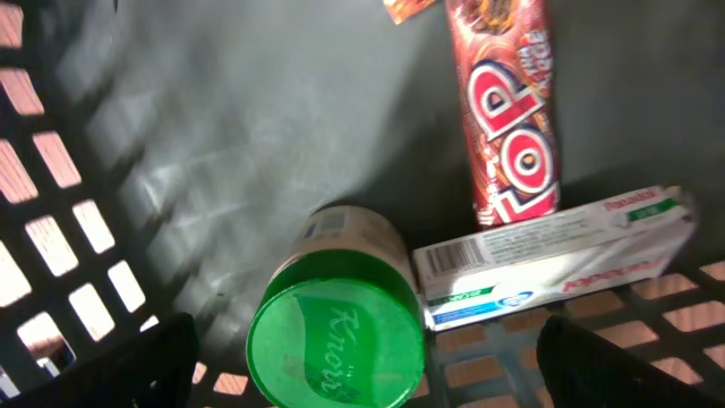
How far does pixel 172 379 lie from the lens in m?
0.085

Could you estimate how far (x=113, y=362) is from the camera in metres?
0.068

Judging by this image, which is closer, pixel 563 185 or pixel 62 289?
pixel 62 289

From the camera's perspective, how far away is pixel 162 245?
212mm

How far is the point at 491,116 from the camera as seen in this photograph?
17.3 cm

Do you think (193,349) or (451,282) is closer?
(193,349)

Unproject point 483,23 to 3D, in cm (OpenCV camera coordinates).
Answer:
(5.3, -8.2, 16.5)

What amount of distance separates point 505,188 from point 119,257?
0.202m

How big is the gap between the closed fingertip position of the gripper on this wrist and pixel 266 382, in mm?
53

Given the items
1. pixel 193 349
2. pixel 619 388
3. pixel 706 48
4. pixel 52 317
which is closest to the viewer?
pixel 619 388

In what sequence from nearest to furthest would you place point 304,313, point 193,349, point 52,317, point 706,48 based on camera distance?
point 193,349
point 304,313
point 52,317
point 706,48

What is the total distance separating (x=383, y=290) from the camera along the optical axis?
12.0 centimetres

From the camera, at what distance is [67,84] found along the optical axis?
7.14 inches

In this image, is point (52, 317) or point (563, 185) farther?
point (563, 185)

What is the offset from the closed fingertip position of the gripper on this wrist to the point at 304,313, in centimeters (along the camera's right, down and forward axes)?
(-1.9, 0.2, 2.6)

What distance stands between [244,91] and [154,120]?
0.168ft

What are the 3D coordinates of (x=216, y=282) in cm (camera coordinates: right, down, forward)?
(-8.9, 4.7, 22.1)

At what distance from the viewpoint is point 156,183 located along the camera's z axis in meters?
0.203

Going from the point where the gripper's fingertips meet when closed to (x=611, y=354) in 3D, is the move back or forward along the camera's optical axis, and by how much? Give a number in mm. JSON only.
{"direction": "back", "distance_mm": 26}

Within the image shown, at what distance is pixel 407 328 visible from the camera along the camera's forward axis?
12.1 cm

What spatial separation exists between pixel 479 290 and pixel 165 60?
0.635 feet

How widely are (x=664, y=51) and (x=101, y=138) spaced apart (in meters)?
0.288

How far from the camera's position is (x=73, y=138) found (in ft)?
0.595

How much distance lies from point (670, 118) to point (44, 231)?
30.3cm

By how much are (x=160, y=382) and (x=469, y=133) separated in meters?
0.160

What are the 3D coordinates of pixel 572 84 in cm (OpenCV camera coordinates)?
(10.4, -6.0, 18.3)

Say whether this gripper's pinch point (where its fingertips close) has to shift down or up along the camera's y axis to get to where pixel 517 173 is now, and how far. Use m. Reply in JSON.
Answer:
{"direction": "up", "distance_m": 0.049}
